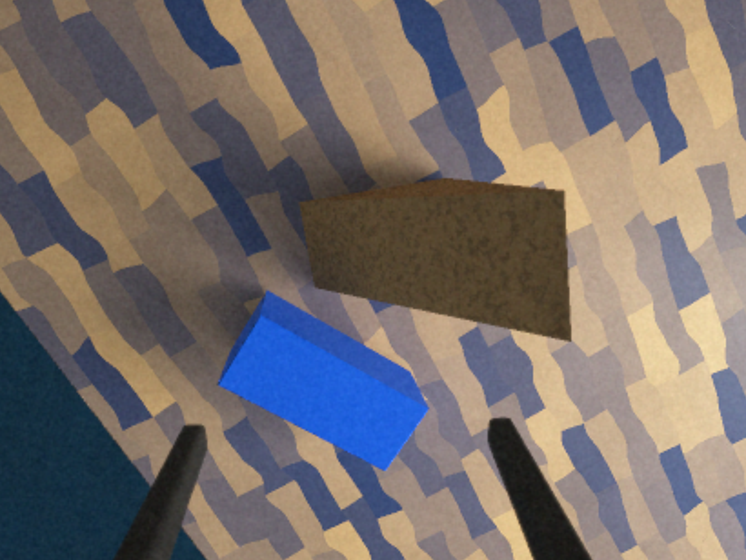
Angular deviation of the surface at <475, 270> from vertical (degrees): 32
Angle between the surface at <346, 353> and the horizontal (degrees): 89
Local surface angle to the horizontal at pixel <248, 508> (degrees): 0
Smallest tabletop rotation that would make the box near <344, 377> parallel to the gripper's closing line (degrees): 33
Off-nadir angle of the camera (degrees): 15
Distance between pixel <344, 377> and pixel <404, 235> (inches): 3
